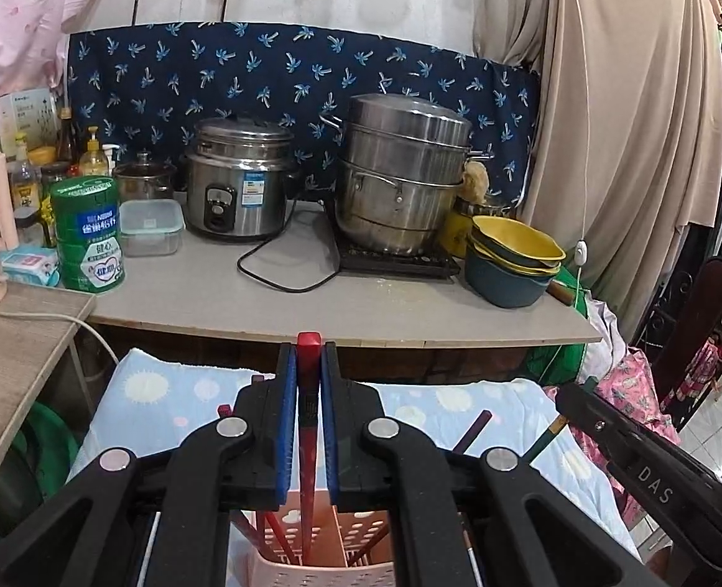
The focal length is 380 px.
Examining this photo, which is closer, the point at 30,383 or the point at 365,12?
the point at 30,383

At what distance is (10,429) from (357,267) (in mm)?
685

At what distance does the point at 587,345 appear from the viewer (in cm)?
91.5

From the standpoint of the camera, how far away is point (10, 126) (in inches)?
22.07

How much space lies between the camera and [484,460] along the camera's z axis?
2.78 inches

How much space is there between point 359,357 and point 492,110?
815mm

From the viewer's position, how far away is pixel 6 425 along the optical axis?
0.265m

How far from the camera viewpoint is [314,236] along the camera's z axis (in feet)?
3.103

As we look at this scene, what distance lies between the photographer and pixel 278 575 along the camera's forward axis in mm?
203

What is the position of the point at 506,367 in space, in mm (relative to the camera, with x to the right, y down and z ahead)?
(378, 196, 930)

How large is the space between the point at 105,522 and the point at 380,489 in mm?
51

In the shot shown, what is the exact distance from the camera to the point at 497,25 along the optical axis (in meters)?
0.938

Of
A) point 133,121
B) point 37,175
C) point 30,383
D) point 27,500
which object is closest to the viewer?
point 30,383

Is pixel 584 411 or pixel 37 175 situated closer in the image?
pixel 584 411

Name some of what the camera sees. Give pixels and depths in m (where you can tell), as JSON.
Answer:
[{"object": "steel steamer pot", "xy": [402, 173], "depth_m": 0.721}, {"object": "pink slotted basket", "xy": [319, 586]}, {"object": "red chopstick", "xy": [308, 446]}, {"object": "grey counter", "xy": [244, 303], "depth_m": 0.636}, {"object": "green tin", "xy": [87, 235], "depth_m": 0.491}, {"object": "rice cooker", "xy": [239, 188], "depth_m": 0.745}]

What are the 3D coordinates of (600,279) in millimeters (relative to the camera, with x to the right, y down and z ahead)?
(911, -27, 1243)

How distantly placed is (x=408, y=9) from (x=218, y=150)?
76.7 cm

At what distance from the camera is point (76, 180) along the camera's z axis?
0.500 metres
